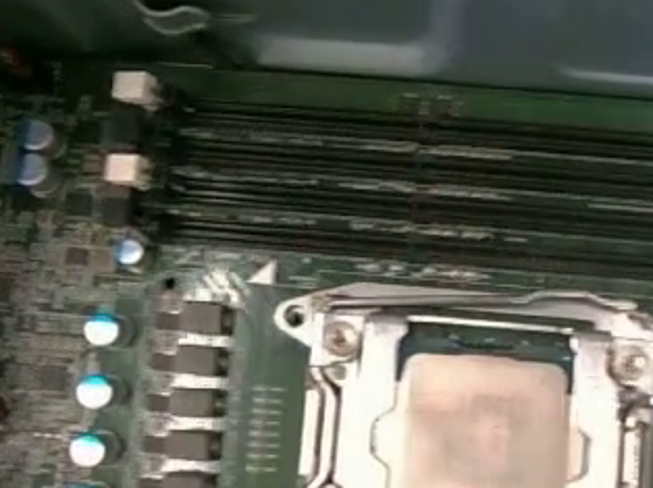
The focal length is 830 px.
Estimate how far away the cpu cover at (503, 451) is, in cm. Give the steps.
Physical size ~ 8.2 cm
Opposite edges: (304, 439), (651, 460)
Apparent size = sqrt((651 - 304)**2 + (460 - 439)**2) = 348 px
Depth = focal length * physical size / apparent size = 830 * 8.2 / 348 = 19.6 cm
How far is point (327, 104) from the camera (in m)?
0.209
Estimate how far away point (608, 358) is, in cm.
19.7
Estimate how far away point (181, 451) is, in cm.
19.5
